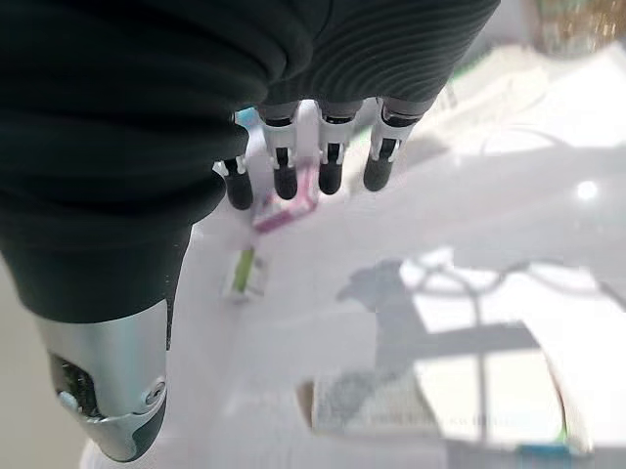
Q1. what depth is the surface at (210, 372) at
Options: 10.9 in | 6.1 in
A1. 10.9 in

Q2. what depth is the surface at (179, 428) at
Options: 30.6 in | 17.6 in | 53.3 in | 10.1 in
A2. 10.1 in

Q3. what depth is the surface at (211, 339) at
Options: 4.8 in | 11.5 in | 7.5 in
A3. 11.5 in

Q4. what depth is the surface at (180, 333) at
Options: 11.7 in | 5.4 in
A4. 11.7 in

Q5. distance the surface at (211, 339) and the surface at (180, 333)
Options: 0.6 in | 1.3 in | 0.3 in
A5. 1.3 in

Q6. how far between the surface at (210, 372) and the surface at (179, 428)
Options: 1.2 in | 1.9 in | 0.8 in | 2.9 in
A6. 1.9 in

